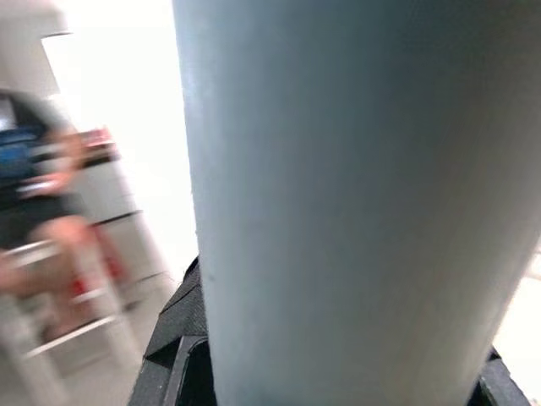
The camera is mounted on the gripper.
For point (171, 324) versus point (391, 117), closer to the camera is point (391, 117).
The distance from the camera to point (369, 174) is 4.7cm.
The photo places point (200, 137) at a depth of 5.6cm.
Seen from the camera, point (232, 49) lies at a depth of 4.8cm.
